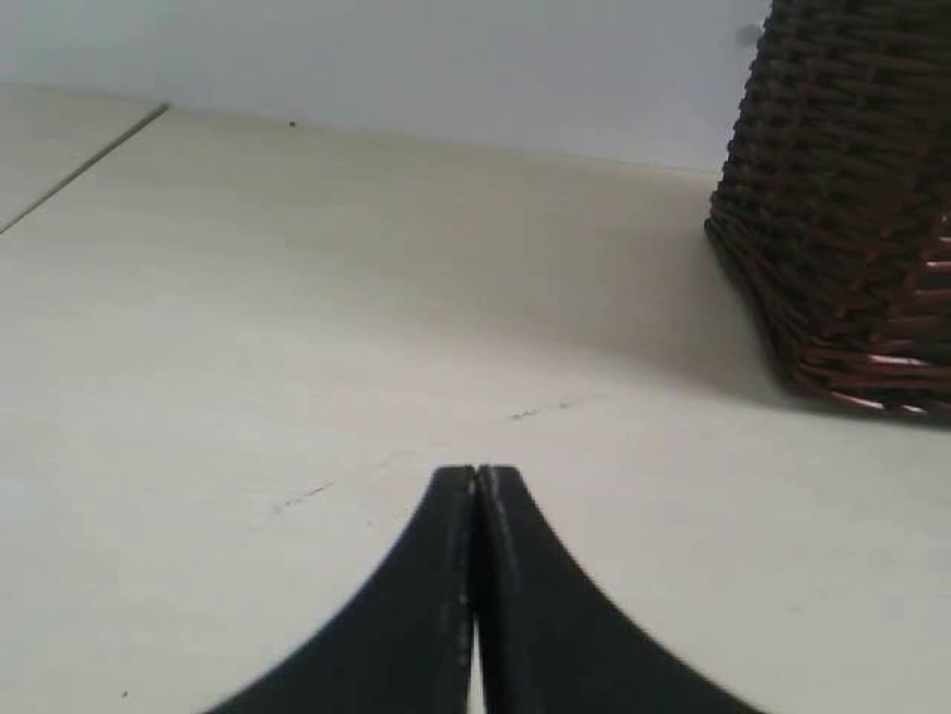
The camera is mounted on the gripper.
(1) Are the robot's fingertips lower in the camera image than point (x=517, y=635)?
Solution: No.
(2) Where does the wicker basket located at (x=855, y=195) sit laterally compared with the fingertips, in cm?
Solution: Roughly 19.2 cm right for the wicker basket located at (x=855, y=195).
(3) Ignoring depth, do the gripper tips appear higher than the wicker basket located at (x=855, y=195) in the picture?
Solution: No.
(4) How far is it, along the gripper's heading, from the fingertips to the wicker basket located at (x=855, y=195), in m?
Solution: About 0.273 m along the axis.
